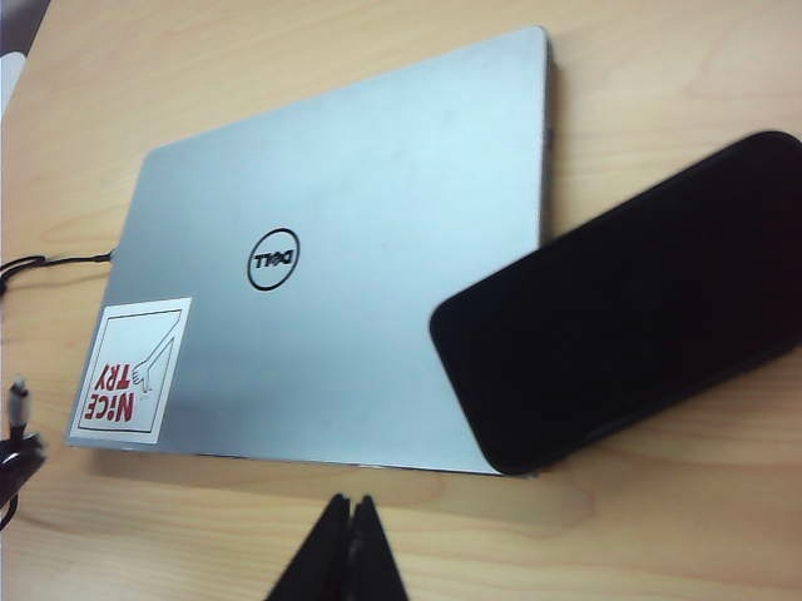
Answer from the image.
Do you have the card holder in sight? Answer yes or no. No
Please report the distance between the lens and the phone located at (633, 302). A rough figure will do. Approx. 0.22 metres
